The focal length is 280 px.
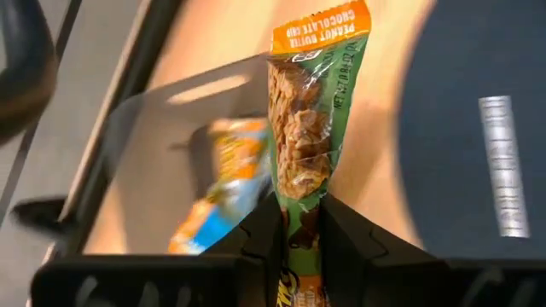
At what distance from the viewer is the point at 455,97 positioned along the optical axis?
19.8 cm

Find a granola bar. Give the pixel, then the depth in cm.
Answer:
[311,112], 7.9 cm

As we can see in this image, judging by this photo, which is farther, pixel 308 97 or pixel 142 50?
pixel 142 50

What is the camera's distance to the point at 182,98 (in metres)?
0.192

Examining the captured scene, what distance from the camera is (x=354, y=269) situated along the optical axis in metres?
0.064

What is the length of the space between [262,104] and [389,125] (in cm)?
9.9

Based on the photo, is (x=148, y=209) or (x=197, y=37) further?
(x=197, y=37)

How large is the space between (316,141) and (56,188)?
1.865 metres

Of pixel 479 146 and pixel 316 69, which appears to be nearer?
pixel 316 69

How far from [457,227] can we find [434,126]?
7.4 cm

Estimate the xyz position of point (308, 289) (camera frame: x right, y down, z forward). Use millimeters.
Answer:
(10, 39, 80)

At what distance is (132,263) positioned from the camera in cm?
3.5

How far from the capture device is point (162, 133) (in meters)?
0.218

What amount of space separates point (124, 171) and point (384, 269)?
0.609 feet

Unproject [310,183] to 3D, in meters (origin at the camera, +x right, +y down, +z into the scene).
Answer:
(0.010, 0.008, 0.078)

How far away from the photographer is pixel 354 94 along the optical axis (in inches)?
8.63

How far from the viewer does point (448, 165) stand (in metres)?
0.197

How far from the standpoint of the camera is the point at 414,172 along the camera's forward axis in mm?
204
